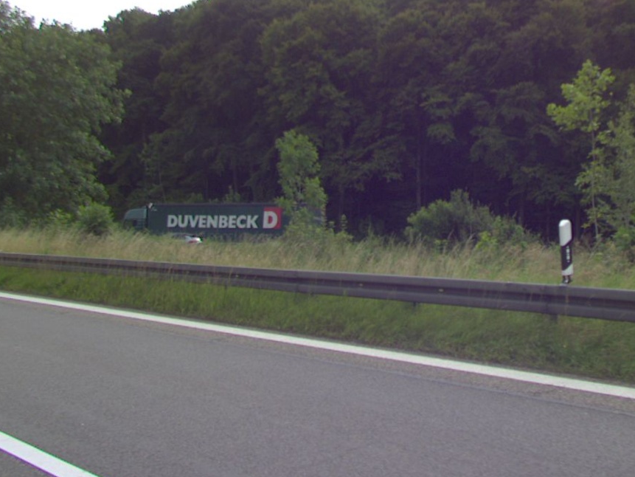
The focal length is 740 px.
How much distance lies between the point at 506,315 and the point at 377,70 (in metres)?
69.7

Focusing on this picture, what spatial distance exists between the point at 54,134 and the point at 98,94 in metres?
2.97

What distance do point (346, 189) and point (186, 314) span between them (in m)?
65.6

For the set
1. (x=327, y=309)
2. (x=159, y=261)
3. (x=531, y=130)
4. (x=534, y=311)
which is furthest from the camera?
(x=531, y=130)

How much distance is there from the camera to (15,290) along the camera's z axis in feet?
52.5

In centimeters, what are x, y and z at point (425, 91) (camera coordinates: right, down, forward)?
(1109, -1453, 7391)

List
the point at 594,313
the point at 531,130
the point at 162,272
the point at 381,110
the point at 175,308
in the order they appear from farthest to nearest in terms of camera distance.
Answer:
the point at 381,110, the point at 531,130, the point at 162,272, the point at 175,308, the point at 594,313

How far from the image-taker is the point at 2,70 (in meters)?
34.6

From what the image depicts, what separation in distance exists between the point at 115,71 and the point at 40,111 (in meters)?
5.23

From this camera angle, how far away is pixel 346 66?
257 ft

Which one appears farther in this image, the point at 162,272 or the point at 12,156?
the point at 12,156

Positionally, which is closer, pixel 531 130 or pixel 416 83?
pixel 531 130

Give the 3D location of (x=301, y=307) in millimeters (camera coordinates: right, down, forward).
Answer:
(-195, 931, 10456)

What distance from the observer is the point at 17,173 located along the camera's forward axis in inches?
1379

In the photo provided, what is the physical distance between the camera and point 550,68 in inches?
2736

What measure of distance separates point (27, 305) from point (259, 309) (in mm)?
5329

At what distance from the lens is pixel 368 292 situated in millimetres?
9353

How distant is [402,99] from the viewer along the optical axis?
73622 millimetres

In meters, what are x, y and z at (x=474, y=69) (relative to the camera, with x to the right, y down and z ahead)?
(16.11, -16.84, 73.33)

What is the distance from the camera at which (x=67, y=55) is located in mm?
37320

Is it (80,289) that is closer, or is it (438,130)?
(80,289)

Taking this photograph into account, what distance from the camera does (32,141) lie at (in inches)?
1493

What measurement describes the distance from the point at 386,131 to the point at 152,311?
6608cm
